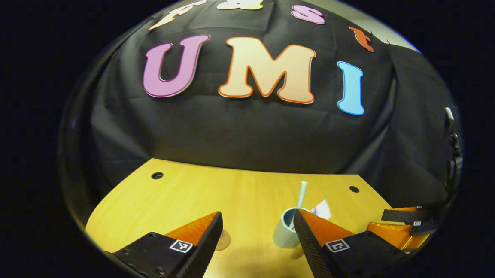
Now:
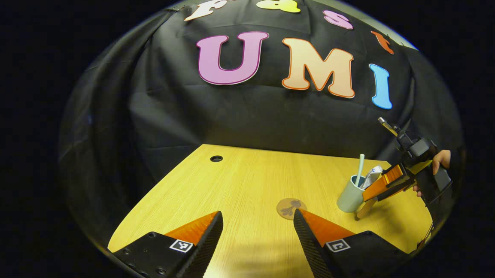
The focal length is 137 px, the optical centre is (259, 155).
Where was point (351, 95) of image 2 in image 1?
[309, 100]
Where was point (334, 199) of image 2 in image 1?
[272, 231]
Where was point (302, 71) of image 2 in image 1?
[244, 74]
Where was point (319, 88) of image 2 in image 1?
[265, 93]
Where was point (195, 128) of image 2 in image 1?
[143, 143]
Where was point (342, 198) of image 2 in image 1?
[277, 234]
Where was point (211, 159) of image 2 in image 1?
[152, 176]
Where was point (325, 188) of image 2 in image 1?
[264, 216]
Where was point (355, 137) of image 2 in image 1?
[315, 150]
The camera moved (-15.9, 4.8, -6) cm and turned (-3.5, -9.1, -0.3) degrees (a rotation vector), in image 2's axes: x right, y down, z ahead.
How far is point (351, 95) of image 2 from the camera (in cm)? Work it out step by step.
Same point in image 1: (309, 100)
Lens distortion: too large to triangulate
Depth by eye ~ 46.5 cm
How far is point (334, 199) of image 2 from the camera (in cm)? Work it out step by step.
Same point in image 1: (272, 231)
Lens distortion: too large to triangulate
Depth by eye ~ 37.6 cm
